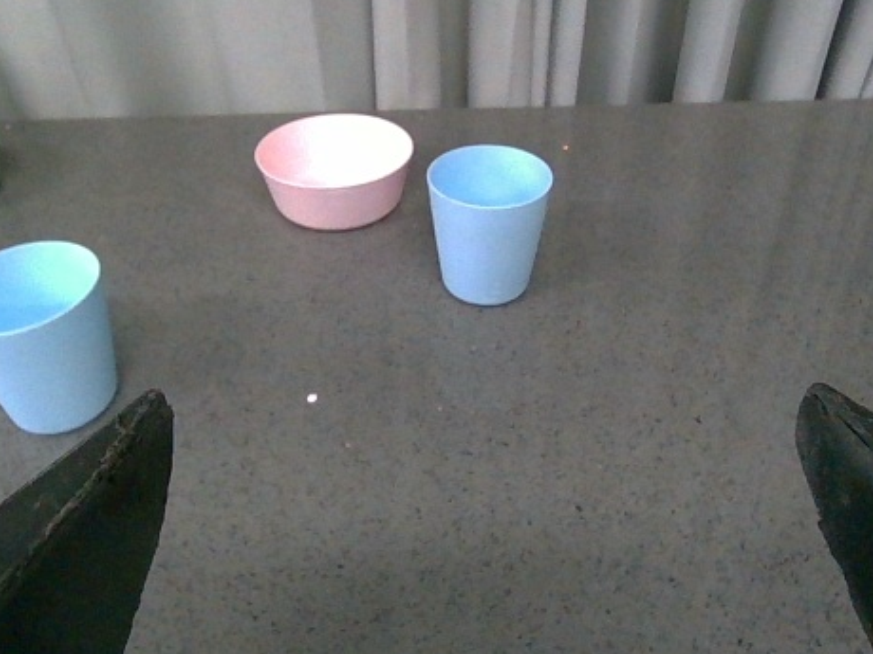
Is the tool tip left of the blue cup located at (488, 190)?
yes

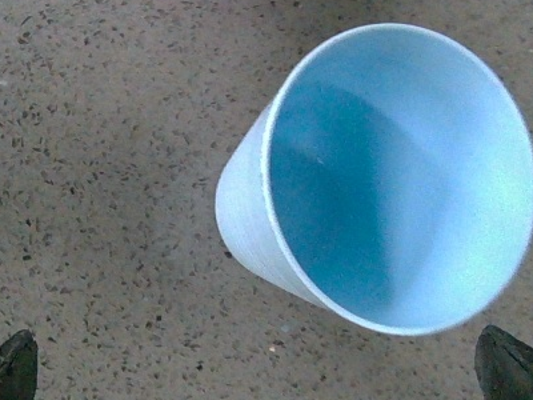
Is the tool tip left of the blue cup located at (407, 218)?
yes

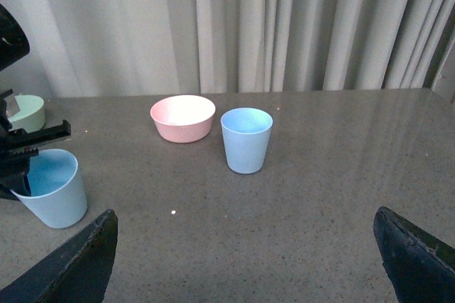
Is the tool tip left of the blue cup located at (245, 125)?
yes

